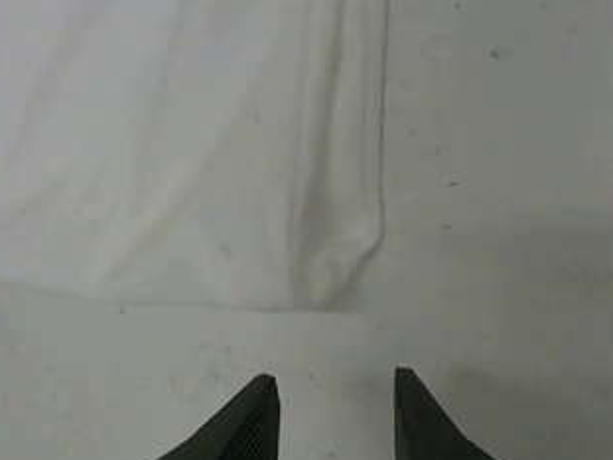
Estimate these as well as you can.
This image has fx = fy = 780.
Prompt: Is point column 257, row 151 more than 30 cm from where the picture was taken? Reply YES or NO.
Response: NO

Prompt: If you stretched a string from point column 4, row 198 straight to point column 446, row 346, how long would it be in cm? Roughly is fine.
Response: 16 cm

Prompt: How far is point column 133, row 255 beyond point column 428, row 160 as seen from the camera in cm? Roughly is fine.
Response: 6 cm

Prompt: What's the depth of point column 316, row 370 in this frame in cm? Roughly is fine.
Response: 19 cm

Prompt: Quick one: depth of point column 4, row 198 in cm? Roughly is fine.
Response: 26 cm

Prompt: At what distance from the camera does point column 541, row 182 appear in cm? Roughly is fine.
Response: 16 cm

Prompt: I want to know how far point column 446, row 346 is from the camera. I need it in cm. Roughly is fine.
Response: 17 cm

